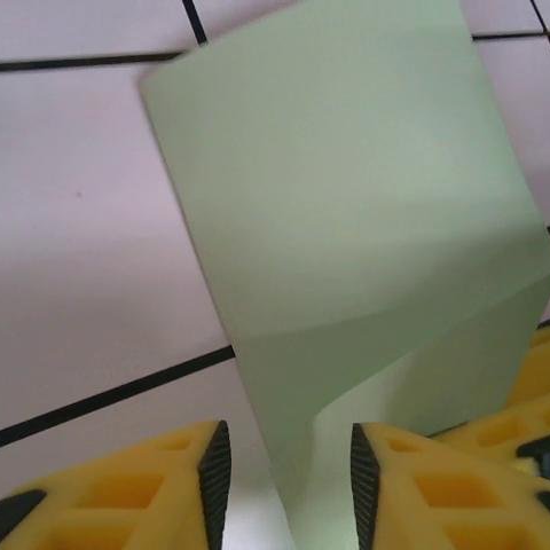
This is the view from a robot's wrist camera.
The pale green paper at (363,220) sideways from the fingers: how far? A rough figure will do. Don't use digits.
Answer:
right three centimetres
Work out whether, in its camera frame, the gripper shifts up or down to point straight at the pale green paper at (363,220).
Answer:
up
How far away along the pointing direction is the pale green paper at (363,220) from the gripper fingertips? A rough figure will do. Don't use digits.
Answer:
nine centimetres
